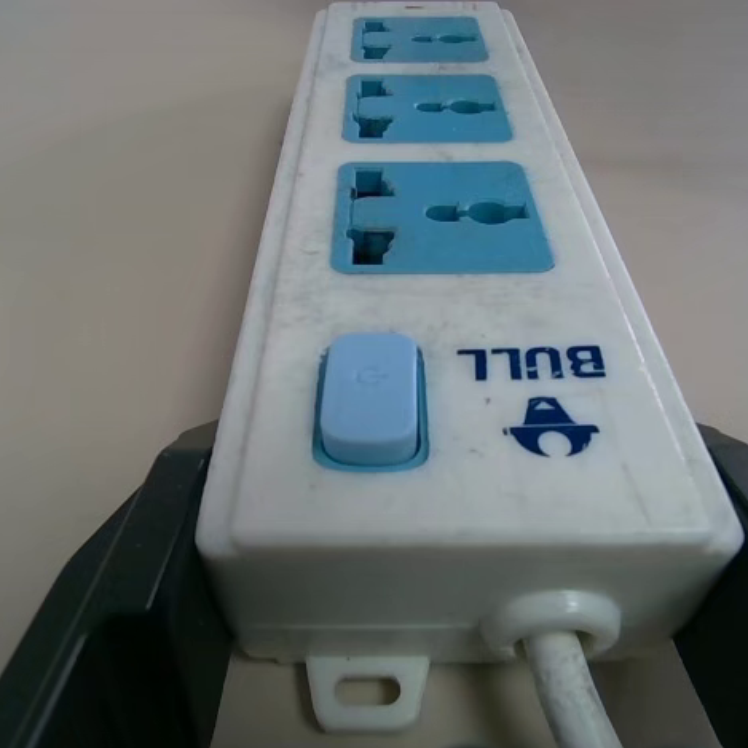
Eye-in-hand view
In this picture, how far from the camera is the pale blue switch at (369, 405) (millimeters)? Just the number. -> 71
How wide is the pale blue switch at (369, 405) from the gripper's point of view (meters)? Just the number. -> 0.011
